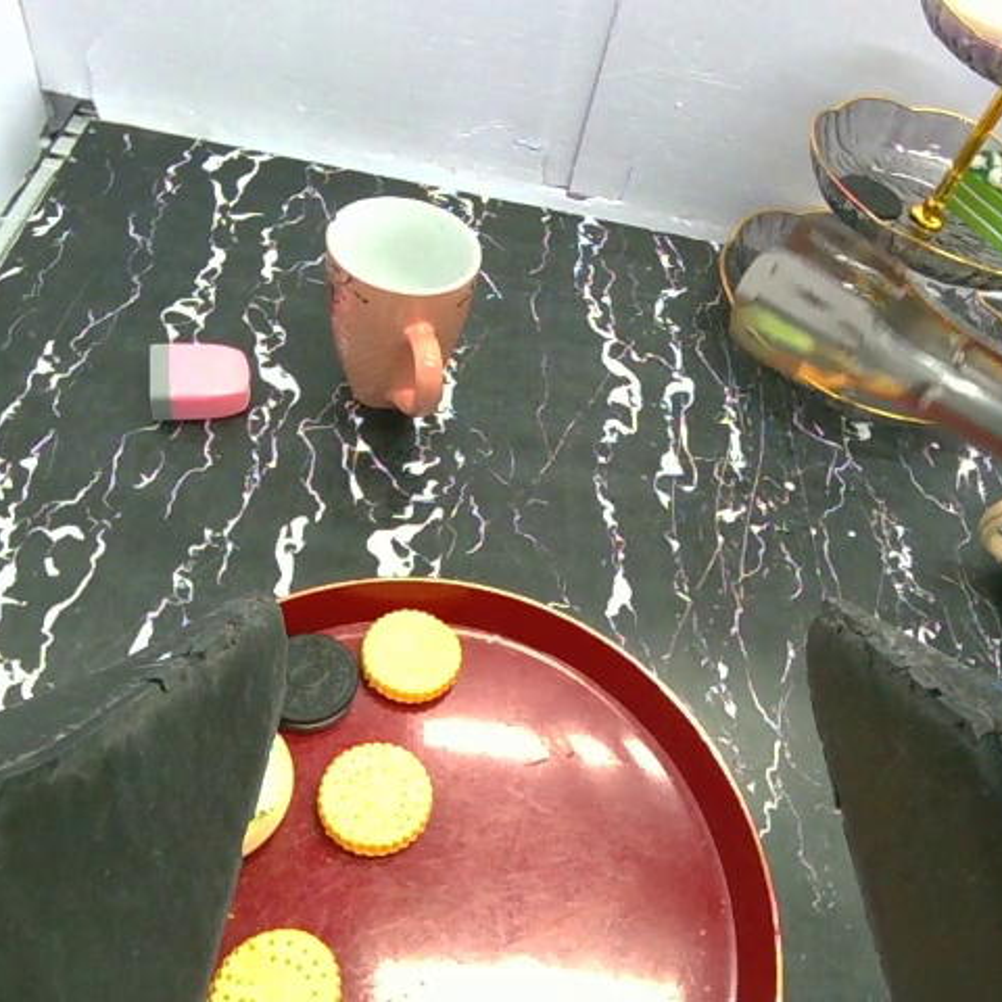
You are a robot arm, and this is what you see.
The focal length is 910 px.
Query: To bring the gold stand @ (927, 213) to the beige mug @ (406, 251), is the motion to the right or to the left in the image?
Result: left
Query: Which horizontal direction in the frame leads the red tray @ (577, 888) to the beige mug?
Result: left
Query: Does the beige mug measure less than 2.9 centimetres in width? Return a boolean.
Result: False
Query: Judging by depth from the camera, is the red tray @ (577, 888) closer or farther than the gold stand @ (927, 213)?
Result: closer
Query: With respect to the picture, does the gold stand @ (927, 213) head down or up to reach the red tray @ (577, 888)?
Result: down
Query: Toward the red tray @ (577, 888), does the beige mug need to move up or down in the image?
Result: down
